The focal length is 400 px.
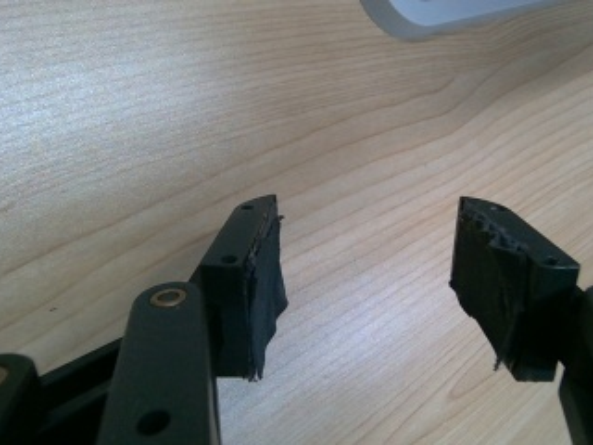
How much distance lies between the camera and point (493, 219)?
3.53 inches

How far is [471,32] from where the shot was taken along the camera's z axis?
0.564ft

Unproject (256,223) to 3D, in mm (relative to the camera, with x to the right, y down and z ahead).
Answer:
(-9, 0, 90)

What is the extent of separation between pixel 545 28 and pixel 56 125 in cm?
22.3

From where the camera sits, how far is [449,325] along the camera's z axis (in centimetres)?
17.0

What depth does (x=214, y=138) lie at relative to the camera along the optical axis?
0.12 meters

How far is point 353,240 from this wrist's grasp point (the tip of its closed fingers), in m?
0.03

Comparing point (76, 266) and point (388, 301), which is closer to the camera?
point (76, 266)

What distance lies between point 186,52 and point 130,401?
0.10 metres

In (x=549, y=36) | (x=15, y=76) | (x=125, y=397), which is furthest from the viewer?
(x=549, y=36)

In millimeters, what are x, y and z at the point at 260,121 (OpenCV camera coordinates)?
(-11, -32, 129)

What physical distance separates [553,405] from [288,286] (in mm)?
178

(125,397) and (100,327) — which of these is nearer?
(125,397)

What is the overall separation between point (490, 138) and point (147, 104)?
146 millimetres

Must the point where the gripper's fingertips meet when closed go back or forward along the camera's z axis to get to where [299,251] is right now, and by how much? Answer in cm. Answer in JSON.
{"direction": "forward", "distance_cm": 2.5}

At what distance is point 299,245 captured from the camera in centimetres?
13.7

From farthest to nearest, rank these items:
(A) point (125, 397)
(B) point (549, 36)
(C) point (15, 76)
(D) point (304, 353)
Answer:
(B) point (549, 36) > (D) point (304, 353) > (C) point (15, 76) > (A) point (125, 397)

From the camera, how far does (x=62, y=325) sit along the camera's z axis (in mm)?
106

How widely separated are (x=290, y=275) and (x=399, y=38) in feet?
0.33

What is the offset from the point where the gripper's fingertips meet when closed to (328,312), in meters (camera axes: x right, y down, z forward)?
(-0.007, 0.024, 0.030)

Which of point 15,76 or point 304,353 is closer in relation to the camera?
point 15,76

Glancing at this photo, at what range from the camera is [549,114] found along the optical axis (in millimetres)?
200

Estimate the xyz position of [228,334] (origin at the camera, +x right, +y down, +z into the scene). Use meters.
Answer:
(-0.013, 0.021, 0.078)

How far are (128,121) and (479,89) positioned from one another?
0.478ft

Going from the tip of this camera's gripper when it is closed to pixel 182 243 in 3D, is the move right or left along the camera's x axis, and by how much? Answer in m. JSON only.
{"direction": "left", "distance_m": 0.051}

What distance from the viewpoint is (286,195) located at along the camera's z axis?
13.4cm

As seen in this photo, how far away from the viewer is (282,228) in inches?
5.27
